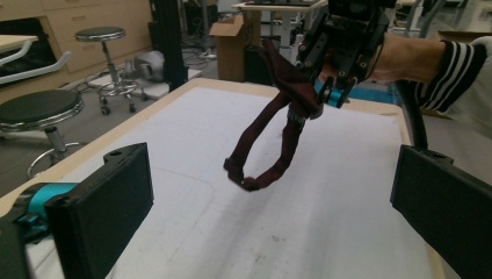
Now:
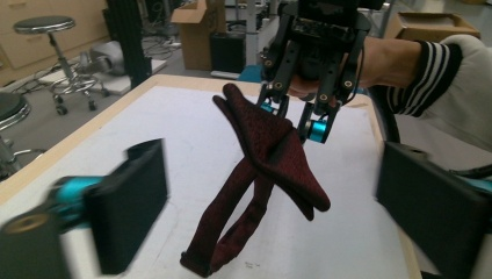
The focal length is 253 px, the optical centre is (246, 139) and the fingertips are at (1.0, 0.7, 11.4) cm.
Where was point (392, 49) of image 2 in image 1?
[416, 46]
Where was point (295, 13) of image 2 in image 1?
[327, 11]
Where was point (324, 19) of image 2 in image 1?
[350, 15]
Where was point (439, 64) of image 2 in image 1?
[462, 61]
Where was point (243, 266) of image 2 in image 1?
[270, 239]
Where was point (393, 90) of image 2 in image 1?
[421, 86]
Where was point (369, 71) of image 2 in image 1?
[390, 62]
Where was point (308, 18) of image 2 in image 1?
[337, 14]
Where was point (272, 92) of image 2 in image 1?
[303, 69]
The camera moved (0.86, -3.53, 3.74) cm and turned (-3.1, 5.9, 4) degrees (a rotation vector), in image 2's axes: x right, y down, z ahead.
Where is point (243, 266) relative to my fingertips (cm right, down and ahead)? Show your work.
Same point in image 1: (270, 239)
Lens distortion: small
Corrected for the turn = (270, 239) rotated by (3.1, -5.9, -4) degrees = (250, 222)
Parallax in y = 222 - 266 = -44 px
Pixels from centre = 222 - 139 = 83 px
Depth = (focal length * move down - pixels from centre * move ahead) / parallax = (253 * (-3.53) - 83 * 3.74) / (-44) = (-893.09 - 310.42) / (-44) = -1203.51 / (-44) = 27.4 cm
Right of the camera = (x - centre x) * depth / focal length = (243 - 246) * 27.4 / 253 = -0.3 cm
Down from the camera = (y - centre y) * depth / focal length = (266 - 139) * 27.4 / 253 = 13.8 cm
From the fingertips = (right, down, depth) - fingertips = (-0.3, 13.8, 27.4) - (1.0, 0.7, 11.4) = (-1.3, 13.1, 16.0) cm
Between the fingers? no
